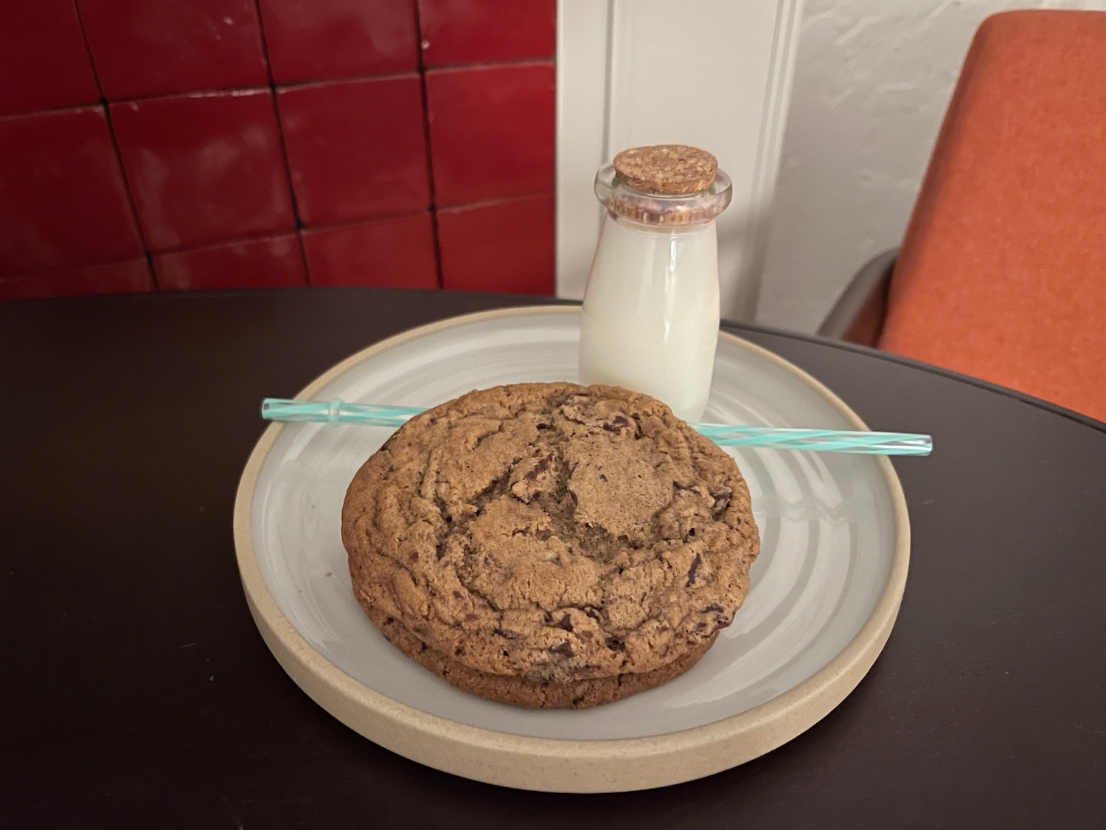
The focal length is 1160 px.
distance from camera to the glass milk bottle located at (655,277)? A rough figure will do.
414 mm
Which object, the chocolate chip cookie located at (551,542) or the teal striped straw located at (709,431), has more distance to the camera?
the teal striped straw
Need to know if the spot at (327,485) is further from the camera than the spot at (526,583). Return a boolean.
true
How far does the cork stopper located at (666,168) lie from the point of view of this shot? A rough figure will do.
397 mm
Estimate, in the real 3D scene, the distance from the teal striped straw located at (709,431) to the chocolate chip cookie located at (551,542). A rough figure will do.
105 mm
